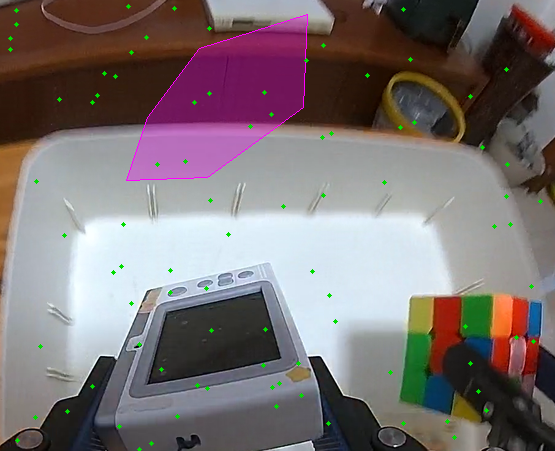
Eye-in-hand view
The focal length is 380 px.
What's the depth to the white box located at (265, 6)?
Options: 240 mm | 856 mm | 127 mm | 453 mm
856 mm

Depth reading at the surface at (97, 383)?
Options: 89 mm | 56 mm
89 mm

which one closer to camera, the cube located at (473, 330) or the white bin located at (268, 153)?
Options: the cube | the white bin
the cube

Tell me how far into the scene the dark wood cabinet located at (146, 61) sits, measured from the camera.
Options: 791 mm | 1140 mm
791 mm

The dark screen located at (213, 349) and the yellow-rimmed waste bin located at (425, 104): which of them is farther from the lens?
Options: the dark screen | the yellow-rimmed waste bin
the yellow-rimmed waste bin

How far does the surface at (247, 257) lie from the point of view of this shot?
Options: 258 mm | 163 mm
258 mm

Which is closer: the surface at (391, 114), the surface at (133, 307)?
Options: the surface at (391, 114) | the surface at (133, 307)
the surface at (133, 307)

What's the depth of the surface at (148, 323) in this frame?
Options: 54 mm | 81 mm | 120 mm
120 mm

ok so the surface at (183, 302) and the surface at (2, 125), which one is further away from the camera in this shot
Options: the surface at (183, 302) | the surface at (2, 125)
the surface at (2, 125)

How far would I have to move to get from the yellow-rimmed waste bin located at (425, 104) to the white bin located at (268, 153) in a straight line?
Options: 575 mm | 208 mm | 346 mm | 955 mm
955 mm

